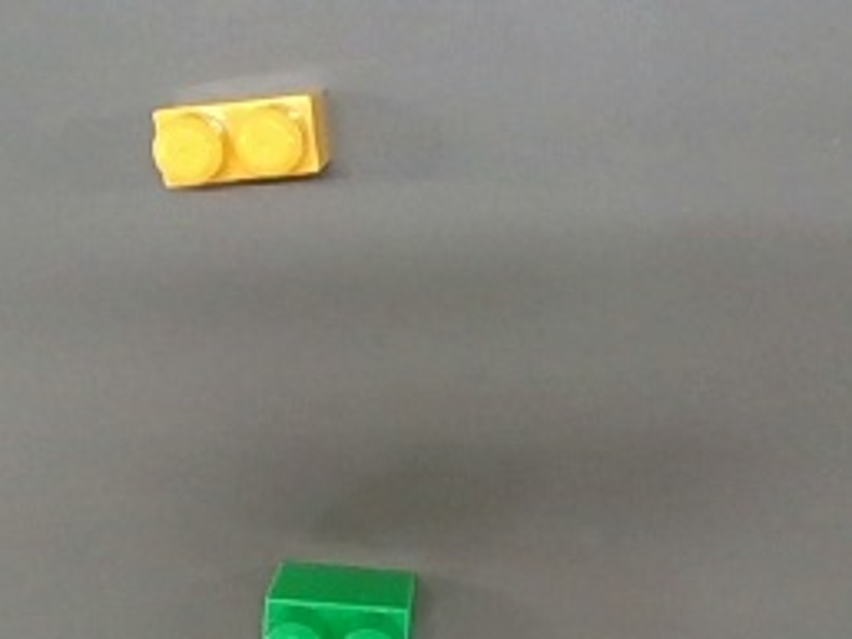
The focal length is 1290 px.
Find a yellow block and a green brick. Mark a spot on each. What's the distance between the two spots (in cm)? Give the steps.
Yellow block: at (260, 140), depth ≈ 50.8 cm
Green brick: at (326, 614), depth ≈ 55.3 cm
Offset in the image plane ≈ 19.9 cm
Depth offset = 55.3 − 50.8 = 4.5 cm
Straight-line distance = √(offset in the image plane² + depth offset²) = √(19.9² + 4.5²) = 20.4 cm
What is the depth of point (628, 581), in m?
0.592
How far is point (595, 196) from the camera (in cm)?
54.6
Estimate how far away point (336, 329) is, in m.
0.563
